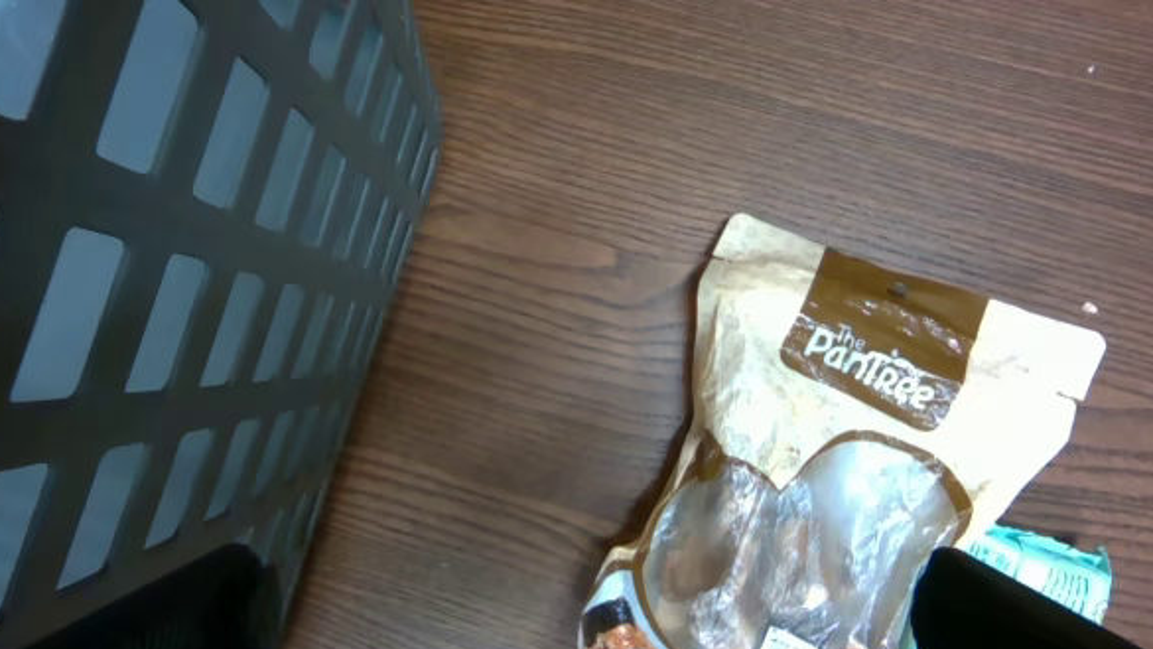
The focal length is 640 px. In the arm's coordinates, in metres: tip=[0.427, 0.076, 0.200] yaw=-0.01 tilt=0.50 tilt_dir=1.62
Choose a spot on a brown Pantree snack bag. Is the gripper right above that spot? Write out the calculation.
Brown Pantree snack bag: at (889, 387)
Going straight down, the gripper lands at: (585, 449)
Error right in the image: about 0.126 m
Error up in the image: about 0.030 m
Image right, in the arm's axes = (cos(yaw), sin(yaw)) = (cos(-0.01), sin(-0.01)) = (1.000, -0.010)
Image up, in the arm's axes = (-sin(yaw), cos(yaw)) = (0.010, 1.000)
Move = error right * image right + error up * image up = 0.126 * (1.000, -0.010) + 0.030 * (0.010, 1.000) = (0.126, 0.029) m
New position = tip + move = (0.427, 0.076) + (0.126, 0.029) = (0.553, 0.105) m
Distance to move = sqrt(0.126^2 + 0.029^2) = 0.129 m
Lined up (within 0.02 m)? 0.129 >= 0.02, so no
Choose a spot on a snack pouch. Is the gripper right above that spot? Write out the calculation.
Snack pouch: at (1069, 573)
Going straight down, the gripper lands at: (585, 449)
Error right in the image: about 0.202 m
Error up in the image: about -0.045 m
Image right, in the arm's axes = (cos(yaw), sin(yaw)) = (cos(-0.01), sin(-0.01)) = (1.000, -0.010)
Image up, in the arm's axes = (-sin(yaw), cos(yaw)) = (0.010, 1.000)
Move = error right * image right + error up * image up = 0.202 * (1.000, -0.010) + (-0.045) * (0.010, 1.000) = (0.202, -0.047) m
New position = tip + move = (0.427, 0.076) + (0.202, -0.047) = (0.629, 0.029) m
Distance to move = sqrt(0.202^2 + (-0.047)^2) = 0.207 m
Lined up (within 0.02 m)? 0.207 >= 0.02, so no
